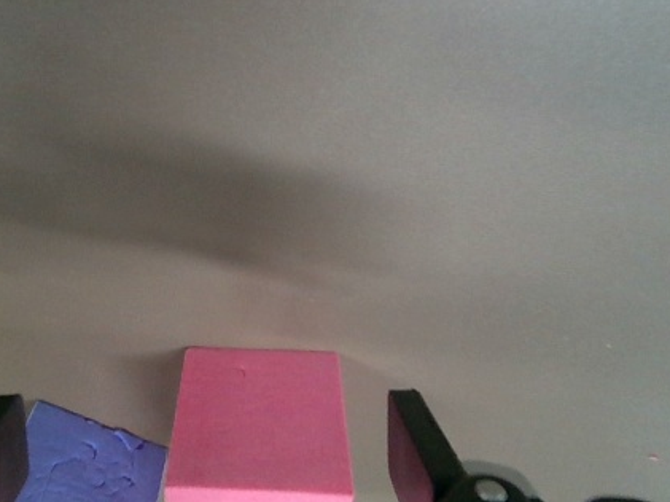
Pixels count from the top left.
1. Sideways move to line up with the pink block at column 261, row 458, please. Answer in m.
0.015 m to the right
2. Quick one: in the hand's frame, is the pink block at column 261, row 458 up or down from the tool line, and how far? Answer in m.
0.035 m down
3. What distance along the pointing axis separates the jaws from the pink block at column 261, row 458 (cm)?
Around 3.0 cm
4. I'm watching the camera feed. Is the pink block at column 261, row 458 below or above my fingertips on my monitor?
Below
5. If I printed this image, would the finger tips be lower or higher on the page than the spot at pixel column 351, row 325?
Lower
